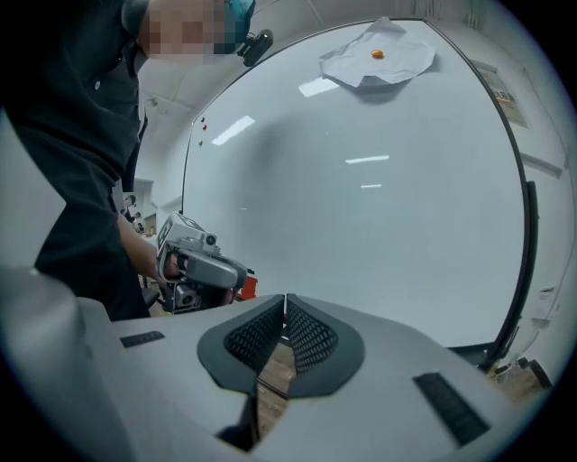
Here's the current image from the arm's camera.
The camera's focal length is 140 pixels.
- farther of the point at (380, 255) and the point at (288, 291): the point at (288, 291)
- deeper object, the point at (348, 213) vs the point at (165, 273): the point at (348, 213)
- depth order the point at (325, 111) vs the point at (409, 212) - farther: the point at (325, 111)
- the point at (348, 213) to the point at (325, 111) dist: 8.7 inches
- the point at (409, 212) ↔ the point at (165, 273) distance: 15.5 inches
